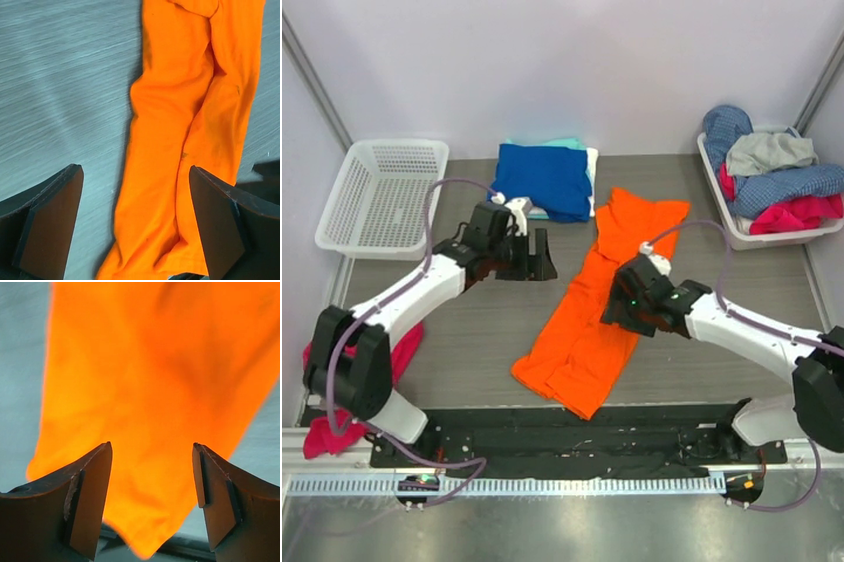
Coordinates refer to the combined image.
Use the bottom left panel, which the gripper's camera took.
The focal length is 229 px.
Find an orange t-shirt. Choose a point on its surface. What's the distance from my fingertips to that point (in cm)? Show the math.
Where the fingertips would meet: at (152, 449), depth ≈ 14.9 cm
Orange t-shirt: at (162, 369), depth ≈ 18.6 cm
Forward = object depth - fingertip depth = 18.6 - 14.9 = 3.7 cm
Right of the fingertips ≈ 0.7 cm
Down from the fingertips ≈ -6.0 cm
Total distance = sqrt(forward^2 + right^2 + down^2) = sqrt(3.7^2 + 0.7^2 + (-6.0)^2) = 7.1 cm
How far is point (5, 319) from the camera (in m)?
0.235
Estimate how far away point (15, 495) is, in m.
0.063
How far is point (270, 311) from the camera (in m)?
0.146
